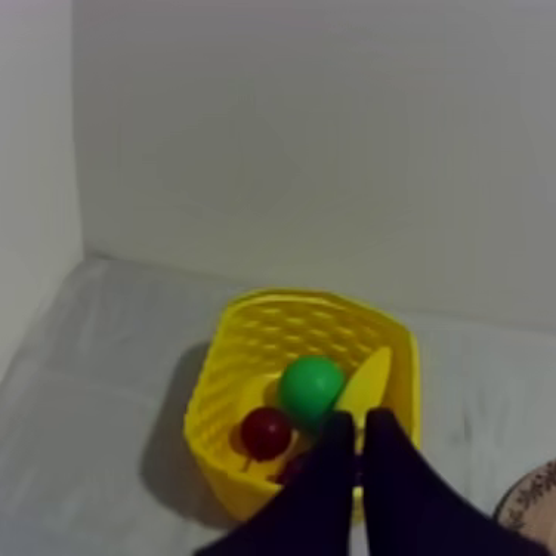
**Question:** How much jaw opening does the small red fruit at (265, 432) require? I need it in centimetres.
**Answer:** 5.1 cm

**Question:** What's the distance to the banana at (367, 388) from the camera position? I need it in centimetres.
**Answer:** 54.5 cm

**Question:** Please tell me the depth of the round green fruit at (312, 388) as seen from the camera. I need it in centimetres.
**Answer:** 55.8 cm

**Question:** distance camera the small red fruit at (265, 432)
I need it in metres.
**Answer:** 0.521 m

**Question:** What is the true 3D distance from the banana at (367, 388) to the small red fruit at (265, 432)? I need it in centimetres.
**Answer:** 10.6 cm

